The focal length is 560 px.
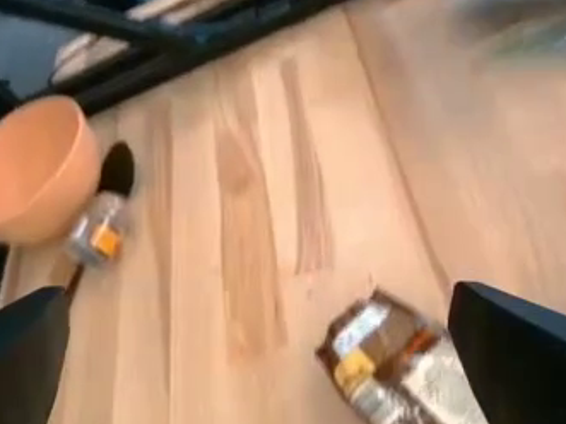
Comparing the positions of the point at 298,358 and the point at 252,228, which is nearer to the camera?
the point at 298,358

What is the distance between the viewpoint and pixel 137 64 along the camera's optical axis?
1.976 ft

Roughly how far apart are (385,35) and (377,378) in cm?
31.2

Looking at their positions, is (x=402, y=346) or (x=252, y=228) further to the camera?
(x=252, y=228)

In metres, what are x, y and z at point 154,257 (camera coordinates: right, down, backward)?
(-0.105, 0.037, -0.443)

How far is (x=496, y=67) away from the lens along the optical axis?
1.392 feet

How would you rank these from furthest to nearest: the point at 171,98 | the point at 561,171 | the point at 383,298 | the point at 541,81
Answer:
the point at 171,98, the point at 541,81, the point at 561,171, the point at 383,298

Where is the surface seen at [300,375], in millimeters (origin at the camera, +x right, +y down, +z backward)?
(9, 99, -341)

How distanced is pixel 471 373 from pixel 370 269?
0.260 m

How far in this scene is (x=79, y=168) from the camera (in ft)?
1.497

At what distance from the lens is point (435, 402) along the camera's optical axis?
0.971ft

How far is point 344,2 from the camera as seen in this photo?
21.43 inches

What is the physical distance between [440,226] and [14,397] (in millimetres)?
318

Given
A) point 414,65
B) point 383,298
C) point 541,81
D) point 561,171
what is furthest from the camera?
point 414,65

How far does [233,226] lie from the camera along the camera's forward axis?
43.1cm

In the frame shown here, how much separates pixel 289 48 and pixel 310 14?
44 millimetres

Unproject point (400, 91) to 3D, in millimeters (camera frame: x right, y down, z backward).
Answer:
(90, -94, -446)

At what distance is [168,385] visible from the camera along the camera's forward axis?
369 millimetres

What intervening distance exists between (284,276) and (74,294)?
0.191 metres

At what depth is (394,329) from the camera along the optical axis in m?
0.312

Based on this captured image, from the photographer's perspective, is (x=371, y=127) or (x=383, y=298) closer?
(x=383, y=298)

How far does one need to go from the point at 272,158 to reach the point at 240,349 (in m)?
0.165

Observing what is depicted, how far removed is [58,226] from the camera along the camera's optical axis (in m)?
0.470
